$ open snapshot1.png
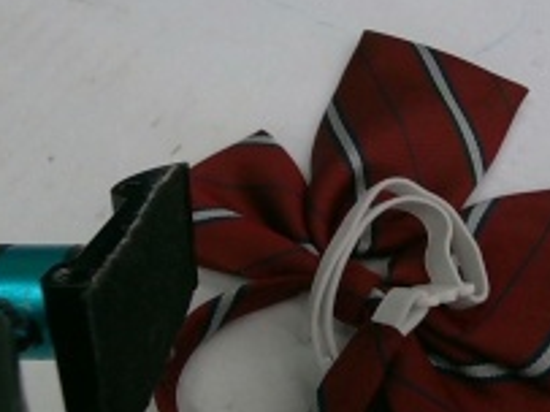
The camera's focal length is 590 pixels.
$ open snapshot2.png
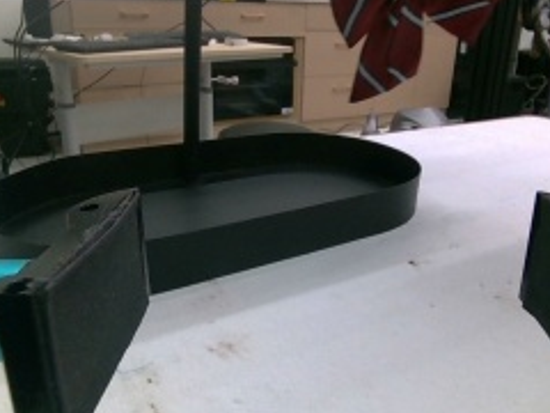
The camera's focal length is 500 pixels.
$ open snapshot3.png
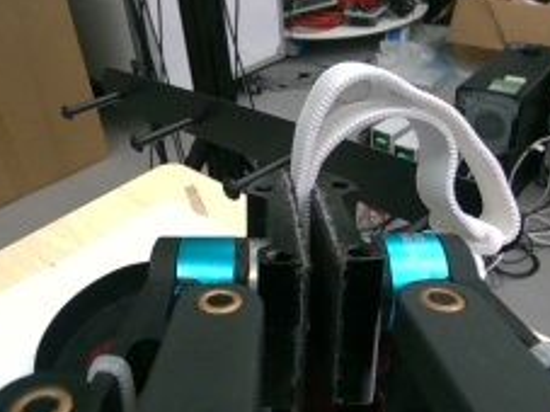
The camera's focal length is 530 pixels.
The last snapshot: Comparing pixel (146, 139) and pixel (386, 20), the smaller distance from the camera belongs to pixel (146, 139).
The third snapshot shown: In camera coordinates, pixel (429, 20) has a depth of 2.860 meters.
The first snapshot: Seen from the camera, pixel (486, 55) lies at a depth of 0.213 meters.
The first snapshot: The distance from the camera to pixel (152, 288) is 0.086 meters.
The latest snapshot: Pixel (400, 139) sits 1.597 meters from the camera.
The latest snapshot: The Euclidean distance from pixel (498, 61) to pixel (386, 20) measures 1.273 meters.
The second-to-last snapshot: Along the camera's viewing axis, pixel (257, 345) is 0.225 meters out.
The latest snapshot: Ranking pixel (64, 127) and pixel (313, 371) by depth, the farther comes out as pixel (64, 127).
